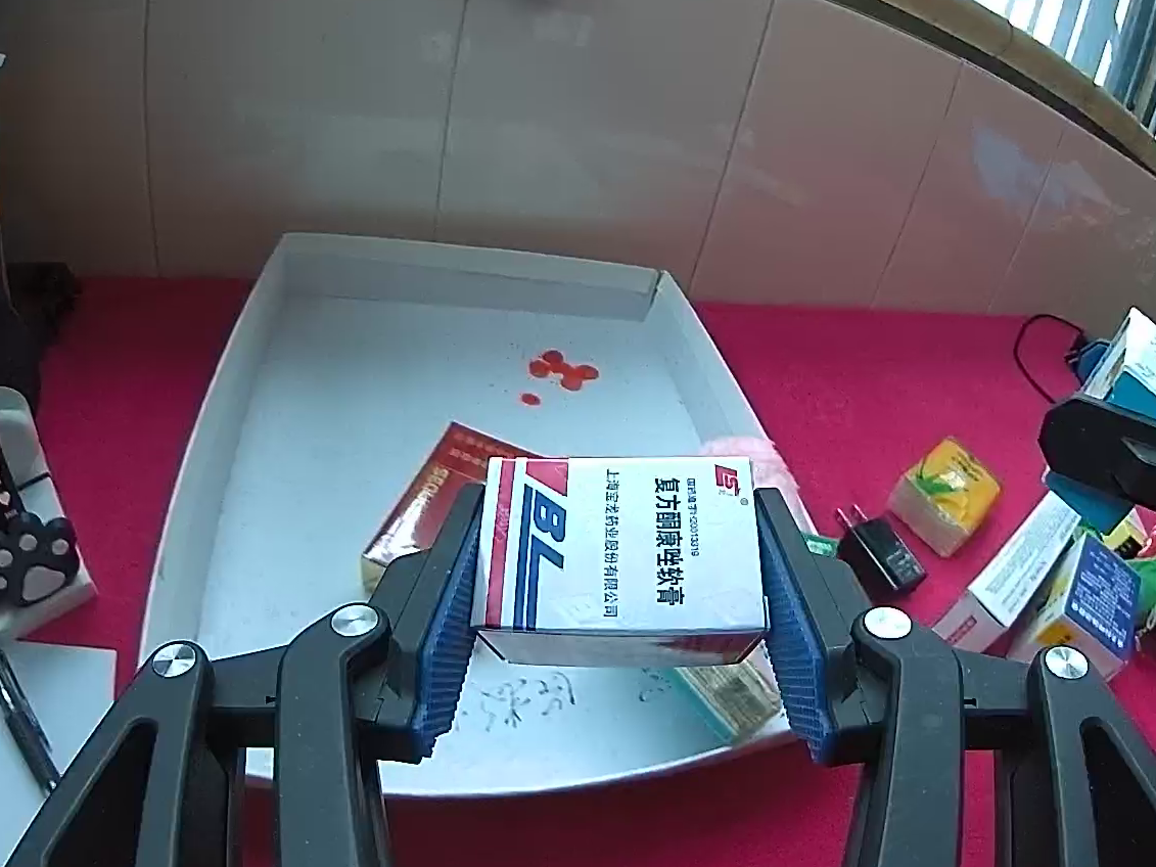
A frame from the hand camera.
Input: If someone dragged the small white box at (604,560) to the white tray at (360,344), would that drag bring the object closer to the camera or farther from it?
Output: Farther.
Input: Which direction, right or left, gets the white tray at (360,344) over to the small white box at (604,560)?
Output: Right.
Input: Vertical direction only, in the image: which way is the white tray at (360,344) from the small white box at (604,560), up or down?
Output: Up.
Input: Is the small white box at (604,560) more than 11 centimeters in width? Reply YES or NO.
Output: NO.
